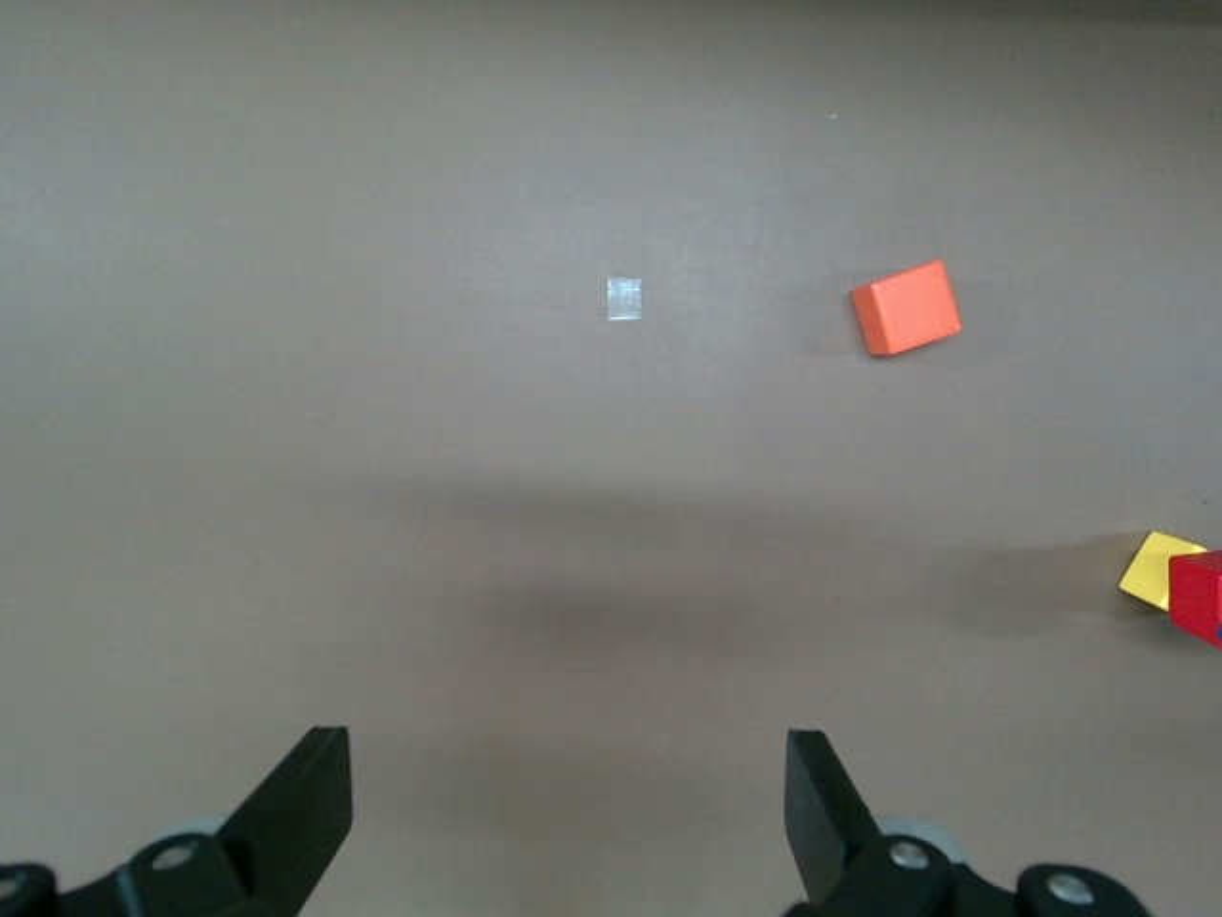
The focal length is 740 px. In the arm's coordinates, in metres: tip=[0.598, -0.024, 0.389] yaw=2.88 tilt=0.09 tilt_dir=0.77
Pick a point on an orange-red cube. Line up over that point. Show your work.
Orange-red cube: at (902, 308)
Where the gripper would land: (626, 463)
Error right in the picture ≈ 0.185 m
Error up in the picture ≈ 0.109 m
Picture right, in the arm's axes = (cos(yaw), sin(yaw)) = (cos(2.88), sin(2.88)) = (-0.966, 0.259)
Picture up, in the arm's axes = (-sin(yaw), cos(yaw)) = (-0.259, -0.966)
Move = error right × picture right + error up × picture up = 0.185 × (-0.966, 0.259) + 0.109 × (-0.259, -0.966) = (-0.207, -0.057) m
New position = tip + move = (0.598, -0.024) + (-0.207, -0.057) = (0.391, -0.081) m
Length of the move = √((-0.207)² + (-0.057)²) = 0.215 m
Lined up to begin with (within 0.02 m)? 0.215 ≥ 0.02, so no
